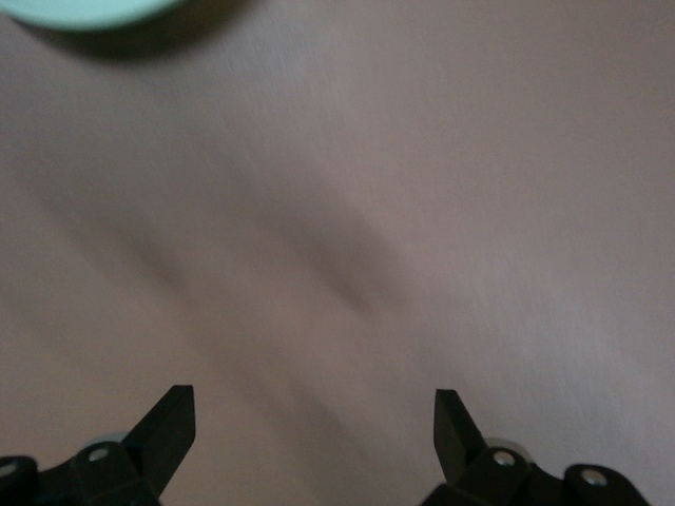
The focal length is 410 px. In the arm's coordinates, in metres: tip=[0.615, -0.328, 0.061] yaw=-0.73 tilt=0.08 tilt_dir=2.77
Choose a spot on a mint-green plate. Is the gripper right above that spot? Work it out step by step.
Mint-green plate: pixel (59, 15)
Where the gripper would land: (331, 354)
Gap right in the image ≈ -0.126 m
Gap up in the image ≈ 0.177 m
Image right, in the arm's axes = (cos(yaw), sin(yaw)) = (cos(-0.73), sin(-0.73)) = (0.745, -0.667)
Image up, in the arm's axes = (-sin(yaw), cos(yaw)) = (0.667, 0.745)
Move = gap right × image right + gap up × image up = -0.126 × (0.745, -0.667) + 0.177 × (0.667, 0.745) = (0.024, 0.216) m
New position = tip + move = (0.615, -0.328) + (0.024, 0.216) = (0.639, -0.112) m
Length of the move = √(0.024² + 0.216²) = 0.217 m
Lined up (within 0.02 m)? 0.217 ≥ 0.02, so no
